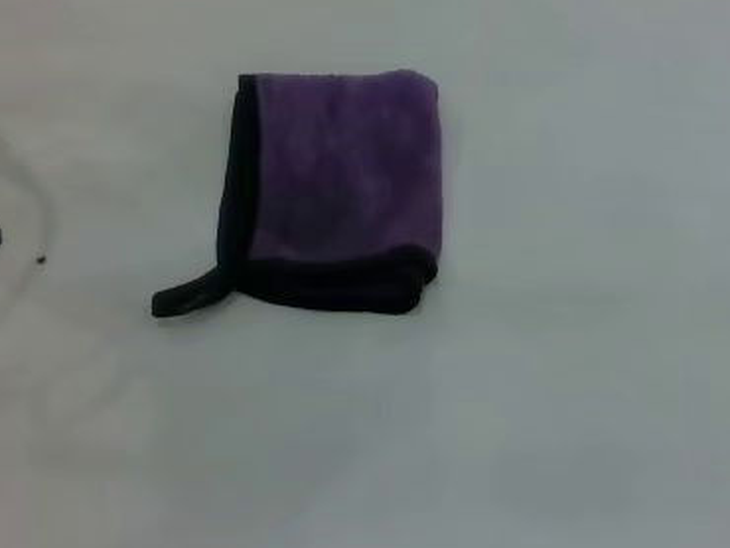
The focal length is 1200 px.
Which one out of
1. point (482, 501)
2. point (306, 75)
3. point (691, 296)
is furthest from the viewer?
point (306, 75)

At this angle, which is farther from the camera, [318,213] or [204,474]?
[318,213]

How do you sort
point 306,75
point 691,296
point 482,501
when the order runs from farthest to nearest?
point 306,75 → point 691,296 → point 482,501

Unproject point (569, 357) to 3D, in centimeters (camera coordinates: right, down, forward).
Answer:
(9.1, 3.8, 53.2)

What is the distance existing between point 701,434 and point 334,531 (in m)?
0.162

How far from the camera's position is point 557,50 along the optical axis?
634mm

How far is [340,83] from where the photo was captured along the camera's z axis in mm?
608

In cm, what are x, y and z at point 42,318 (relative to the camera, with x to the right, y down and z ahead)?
(-14.7, 2.1, 56.1)

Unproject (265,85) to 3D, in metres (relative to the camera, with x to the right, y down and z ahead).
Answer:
(-0.049, -0.093, 0.606)

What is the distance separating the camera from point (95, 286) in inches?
22.41

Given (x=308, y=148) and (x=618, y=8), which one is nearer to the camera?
(x=308, y=148)

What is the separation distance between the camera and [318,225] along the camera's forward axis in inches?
22.27

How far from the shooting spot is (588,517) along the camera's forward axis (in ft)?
1.605

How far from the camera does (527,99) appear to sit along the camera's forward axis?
2.023 ft

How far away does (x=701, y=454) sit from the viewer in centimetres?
50.1

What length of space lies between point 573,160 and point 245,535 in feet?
0.802

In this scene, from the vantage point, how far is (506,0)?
2.151 feet

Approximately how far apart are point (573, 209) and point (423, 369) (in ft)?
0.372

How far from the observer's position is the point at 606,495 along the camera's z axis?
494 millimetres

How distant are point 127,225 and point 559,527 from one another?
0.828 feet

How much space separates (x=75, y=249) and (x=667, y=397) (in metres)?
0.284

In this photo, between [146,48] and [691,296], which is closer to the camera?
[691,296]

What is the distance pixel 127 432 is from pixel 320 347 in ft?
0.300
